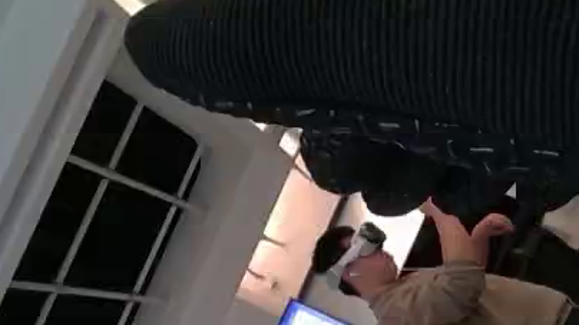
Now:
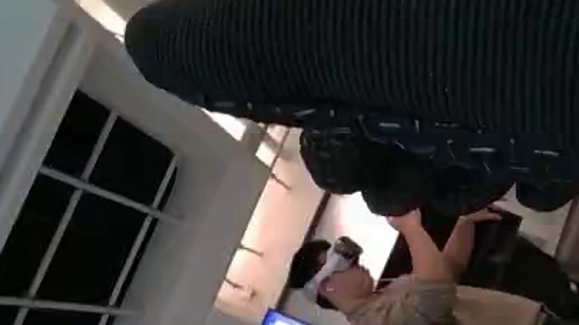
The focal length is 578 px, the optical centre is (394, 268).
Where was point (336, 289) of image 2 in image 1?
[359, 275]
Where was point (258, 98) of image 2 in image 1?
on the gripper
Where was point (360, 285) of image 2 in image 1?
[384, 271]
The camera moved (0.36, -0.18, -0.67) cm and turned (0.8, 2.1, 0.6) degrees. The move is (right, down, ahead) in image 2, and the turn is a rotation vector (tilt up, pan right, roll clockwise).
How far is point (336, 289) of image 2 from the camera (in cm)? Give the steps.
In image 1: (359, 275)
Lens distortion: small
Corrected for the turn = (359, 275) rotated by (-0.8, -2.1, -0.6) degrees = (338, 284)
Disparity in y = 284 - 289 = -5 px, too small to triangulate
Depth ≈ 150.0 cm
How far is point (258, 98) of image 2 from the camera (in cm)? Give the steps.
In image 1: it moves with the camera, so can't triangulate
Depth ≈ 8.3 cm
